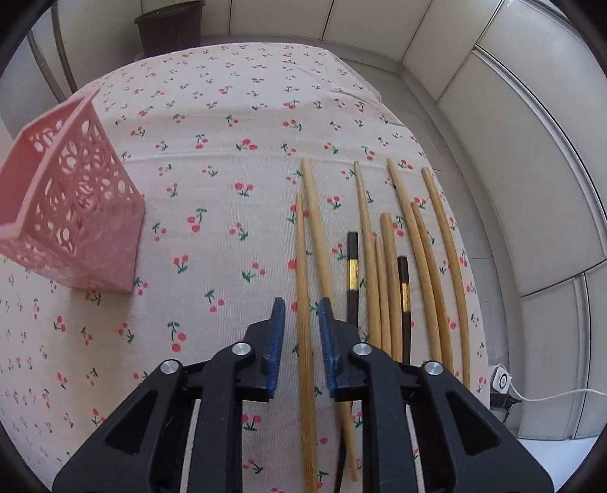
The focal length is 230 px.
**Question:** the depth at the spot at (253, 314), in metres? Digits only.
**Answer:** 0.133

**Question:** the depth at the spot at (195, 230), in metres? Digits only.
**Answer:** 0.146

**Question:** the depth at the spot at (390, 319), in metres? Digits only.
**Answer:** 0.146

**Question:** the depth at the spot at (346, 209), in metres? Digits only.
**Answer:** 0.174

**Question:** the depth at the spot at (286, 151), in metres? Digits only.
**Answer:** 0.184

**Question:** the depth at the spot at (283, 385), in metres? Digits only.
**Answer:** 0.120

